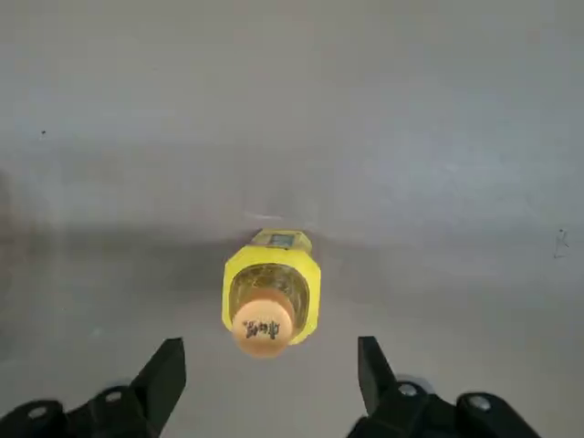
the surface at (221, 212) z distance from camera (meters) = 0.375
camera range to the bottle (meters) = 0.164
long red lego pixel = No long red lego visible.
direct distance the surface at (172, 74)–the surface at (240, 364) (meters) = 0.318
